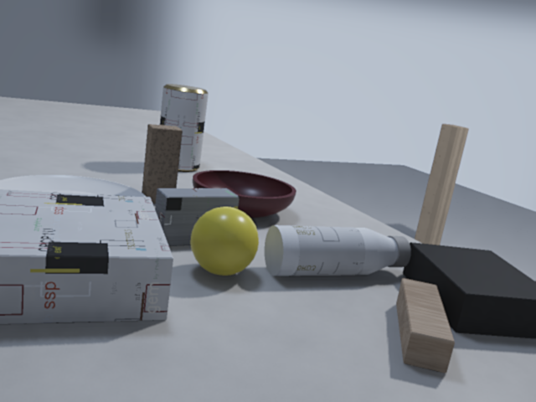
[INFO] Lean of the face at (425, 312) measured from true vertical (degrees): 90°
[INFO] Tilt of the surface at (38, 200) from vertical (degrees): 90°
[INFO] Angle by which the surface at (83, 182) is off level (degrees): 22°
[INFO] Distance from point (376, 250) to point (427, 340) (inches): 5 inches
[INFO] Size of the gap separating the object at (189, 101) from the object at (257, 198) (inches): 4 inches
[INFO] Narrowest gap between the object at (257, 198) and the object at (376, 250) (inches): 4 inches
